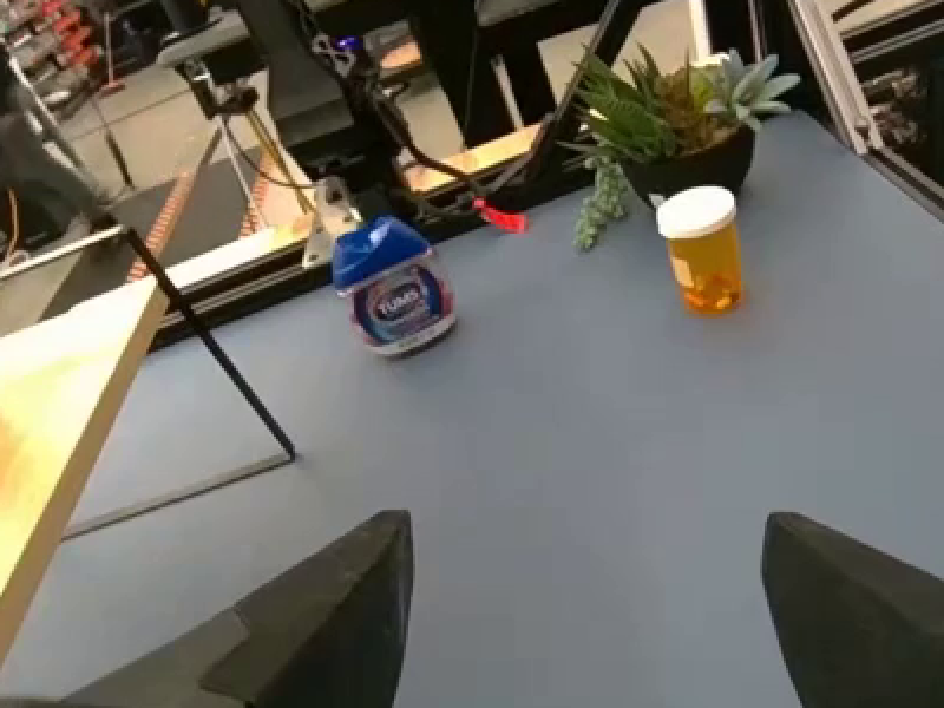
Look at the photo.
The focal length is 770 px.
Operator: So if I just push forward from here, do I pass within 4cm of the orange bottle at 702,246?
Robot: no
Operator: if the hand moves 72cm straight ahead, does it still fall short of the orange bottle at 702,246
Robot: no
